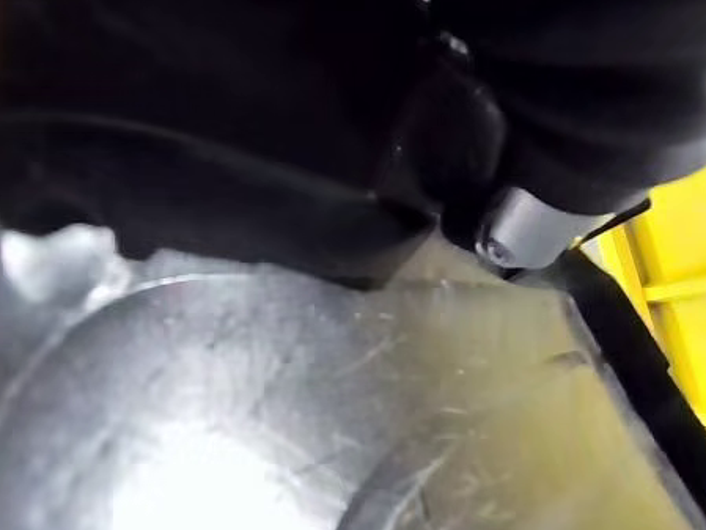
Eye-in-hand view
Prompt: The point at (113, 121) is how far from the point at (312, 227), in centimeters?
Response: 3.5 centimeters.

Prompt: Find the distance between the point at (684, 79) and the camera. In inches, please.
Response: 2.0 inches.

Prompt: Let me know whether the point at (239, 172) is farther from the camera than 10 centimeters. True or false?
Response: False.

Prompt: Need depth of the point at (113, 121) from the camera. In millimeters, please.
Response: 69 millimeters.

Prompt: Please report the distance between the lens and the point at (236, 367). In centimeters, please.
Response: 7.5 centimeters.

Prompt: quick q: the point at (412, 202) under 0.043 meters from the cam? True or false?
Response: False.

